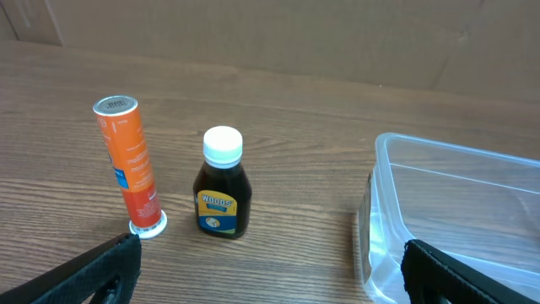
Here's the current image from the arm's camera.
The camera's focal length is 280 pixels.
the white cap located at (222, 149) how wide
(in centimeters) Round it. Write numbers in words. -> Three centimetres.
